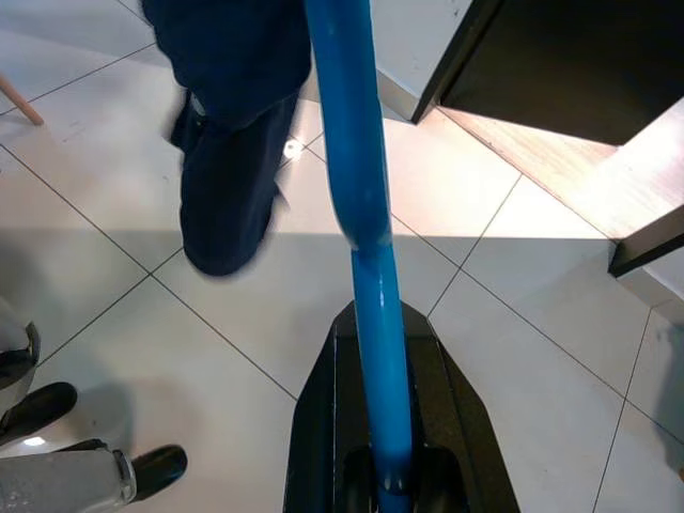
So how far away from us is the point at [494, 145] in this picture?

135.1 centimetres

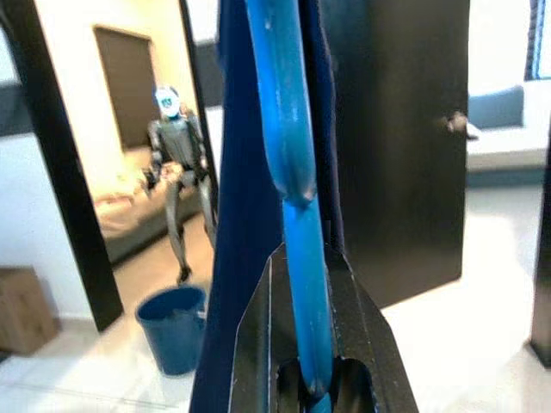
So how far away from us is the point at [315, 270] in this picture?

6.2 centimetres

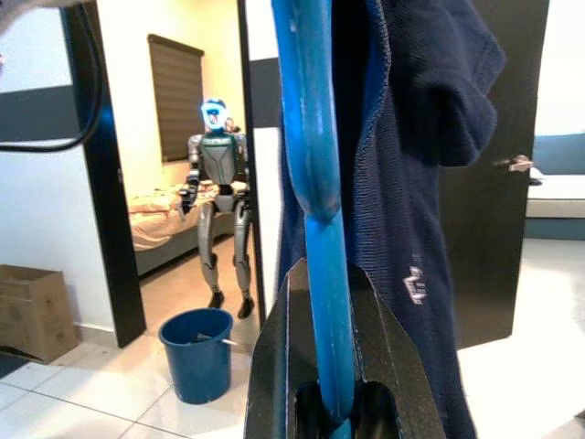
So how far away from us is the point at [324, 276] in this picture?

6.5 centimetres

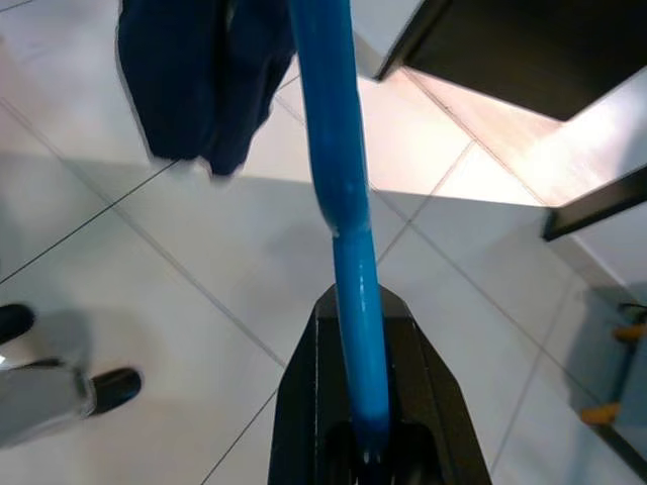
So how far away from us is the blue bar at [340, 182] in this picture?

6.1 centimetres

